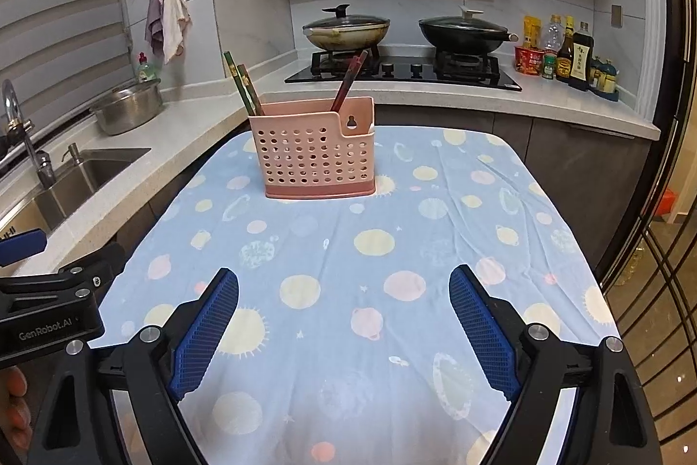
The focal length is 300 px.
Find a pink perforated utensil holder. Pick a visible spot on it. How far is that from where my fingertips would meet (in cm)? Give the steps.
Where the fingertips would meet: at (347, 274), depth ≈ 12.9 cm
Pink perforated utensil holder: at (314, 152), depth ≈ 44.0 cm
Ahead = object depth − fingertip depth = 44.0 − 12.9 = 31.1 cm
Right of the fingertips ≈ -4.6 cm
Down from the fingertips ≈ -9.5 cm
Total distance = √(ahead² + right² + down²) = √(31.1² + (-4.6)² + (-9.5)²) = 32.8 cm
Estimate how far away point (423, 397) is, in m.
0.22
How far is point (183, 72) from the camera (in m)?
0.89
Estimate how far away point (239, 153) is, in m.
0.64
